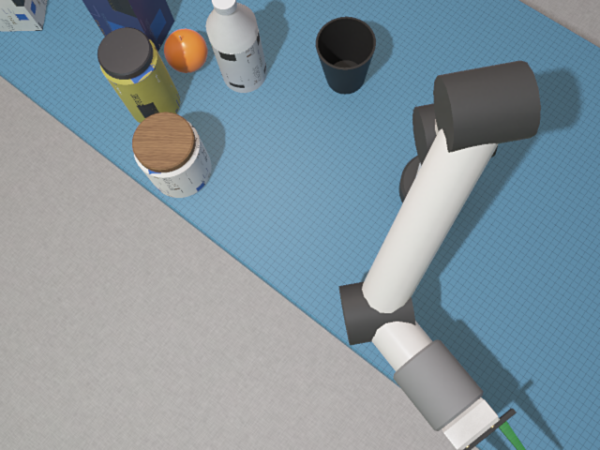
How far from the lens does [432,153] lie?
63.9 cm

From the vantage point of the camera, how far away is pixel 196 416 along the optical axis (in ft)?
5.865

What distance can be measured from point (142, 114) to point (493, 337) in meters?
0.571

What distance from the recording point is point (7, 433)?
5.932 feet

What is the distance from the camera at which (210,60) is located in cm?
101.7

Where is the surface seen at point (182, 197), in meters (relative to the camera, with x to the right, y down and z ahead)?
(-0.167, -0.039, 0.947)

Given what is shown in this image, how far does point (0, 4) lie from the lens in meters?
0.986

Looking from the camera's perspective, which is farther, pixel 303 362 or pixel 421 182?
pixel 303 362

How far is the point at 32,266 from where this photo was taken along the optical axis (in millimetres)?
1941

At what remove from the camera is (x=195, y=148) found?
876mm

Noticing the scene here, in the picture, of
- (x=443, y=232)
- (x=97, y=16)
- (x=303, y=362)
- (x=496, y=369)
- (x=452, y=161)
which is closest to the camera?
(x=452, y=161)

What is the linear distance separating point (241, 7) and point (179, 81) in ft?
0.632

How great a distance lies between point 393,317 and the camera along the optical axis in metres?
0.747

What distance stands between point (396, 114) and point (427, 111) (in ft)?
0.816

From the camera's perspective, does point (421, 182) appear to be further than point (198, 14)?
No

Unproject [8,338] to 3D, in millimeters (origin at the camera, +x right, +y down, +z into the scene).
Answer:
(-824, 322, 1884)

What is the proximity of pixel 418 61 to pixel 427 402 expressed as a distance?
0.517m
